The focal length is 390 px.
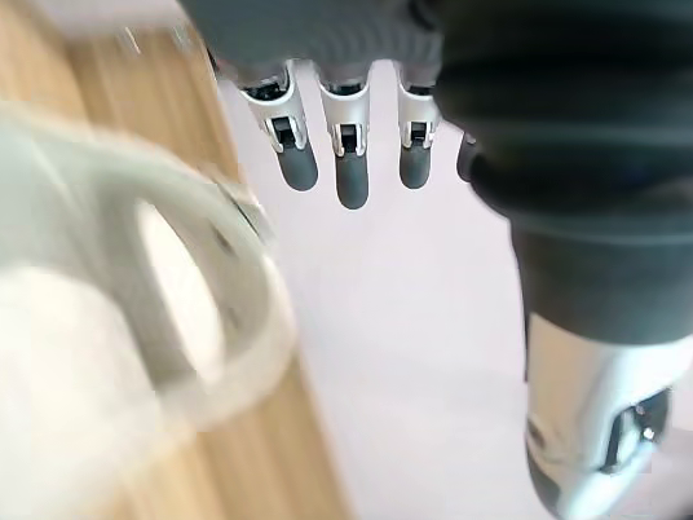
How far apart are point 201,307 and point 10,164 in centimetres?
5.7

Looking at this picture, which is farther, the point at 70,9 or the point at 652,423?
the point at 70,9

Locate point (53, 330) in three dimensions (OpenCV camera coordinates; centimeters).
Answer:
(-7.2, 1.7, 10.2)

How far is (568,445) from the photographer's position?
0.218 ft

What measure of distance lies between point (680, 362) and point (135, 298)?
0.125 meters

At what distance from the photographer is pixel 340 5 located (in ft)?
0.199

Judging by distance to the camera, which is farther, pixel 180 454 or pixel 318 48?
pixel 180 454

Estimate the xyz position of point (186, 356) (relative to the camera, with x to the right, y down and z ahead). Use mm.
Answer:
(-46, 28, 116)

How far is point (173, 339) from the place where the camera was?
0.377ft

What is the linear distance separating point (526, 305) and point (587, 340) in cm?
1.0

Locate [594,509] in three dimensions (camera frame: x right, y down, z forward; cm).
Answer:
(5.5, 5.5, 8.2)

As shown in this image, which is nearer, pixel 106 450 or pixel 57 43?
pixel 106 450

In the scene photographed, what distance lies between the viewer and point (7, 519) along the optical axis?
82 millimetres

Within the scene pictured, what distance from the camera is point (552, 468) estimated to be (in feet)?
0.240

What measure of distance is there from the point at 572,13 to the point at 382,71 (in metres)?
0.291

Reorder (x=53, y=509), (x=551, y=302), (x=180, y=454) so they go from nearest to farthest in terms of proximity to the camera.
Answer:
(x=551, y=302) → (x=53, y=509) → (x=180, y=454)

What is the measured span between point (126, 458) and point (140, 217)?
3.23 inches

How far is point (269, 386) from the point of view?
226 mm

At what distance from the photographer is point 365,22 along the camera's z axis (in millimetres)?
64

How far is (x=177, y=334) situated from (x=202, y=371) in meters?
0.013

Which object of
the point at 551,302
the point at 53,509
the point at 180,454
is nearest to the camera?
the point at 551,302

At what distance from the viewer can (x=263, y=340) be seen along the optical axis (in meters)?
0.122

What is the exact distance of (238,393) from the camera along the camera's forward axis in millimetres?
221
